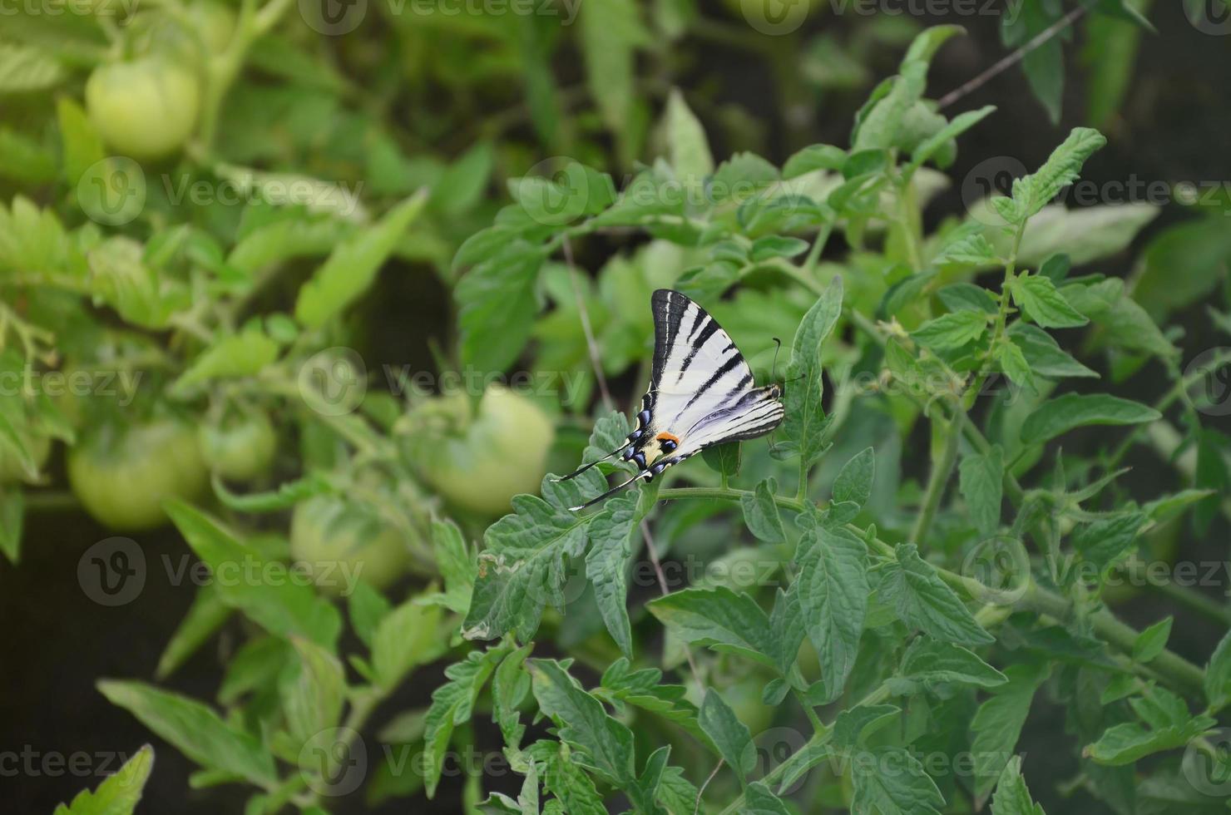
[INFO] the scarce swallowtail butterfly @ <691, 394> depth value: 18 inches
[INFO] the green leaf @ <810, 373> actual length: 2 inches
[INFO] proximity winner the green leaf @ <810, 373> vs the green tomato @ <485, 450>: The green leaf
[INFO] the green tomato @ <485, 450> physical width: 2 inches
